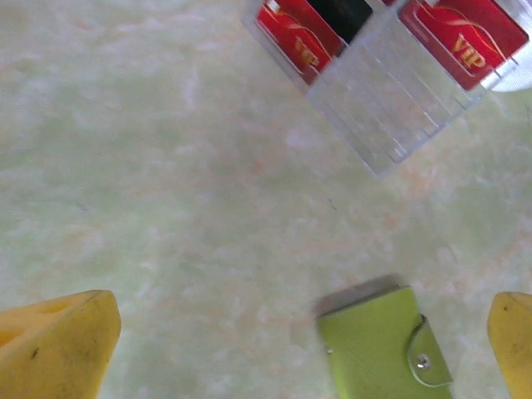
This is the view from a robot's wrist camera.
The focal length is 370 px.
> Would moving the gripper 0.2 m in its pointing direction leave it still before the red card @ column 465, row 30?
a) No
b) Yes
b
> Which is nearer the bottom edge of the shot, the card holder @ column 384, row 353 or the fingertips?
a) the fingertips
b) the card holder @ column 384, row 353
b
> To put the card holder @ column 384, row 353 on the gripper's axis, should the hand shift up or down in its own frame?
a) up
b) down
b
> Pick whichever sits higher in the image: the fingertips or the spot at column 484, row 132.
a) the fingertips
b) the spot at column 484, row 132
b
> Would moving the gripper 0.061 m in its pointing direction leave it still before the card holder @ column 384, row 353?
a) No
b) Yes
b
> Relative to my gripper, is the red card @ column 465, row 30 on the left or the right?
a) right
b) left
a
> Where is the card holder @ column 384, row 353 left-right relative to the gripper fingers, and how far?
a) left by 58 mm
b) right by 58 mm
b
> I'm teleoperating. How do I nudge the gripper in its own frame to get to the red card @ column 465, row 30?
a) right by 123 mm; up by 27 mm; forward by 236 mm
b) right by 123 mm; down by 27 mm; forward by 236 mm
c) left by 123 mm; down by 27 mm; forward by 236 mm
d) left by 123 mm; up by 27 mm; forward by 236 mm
a
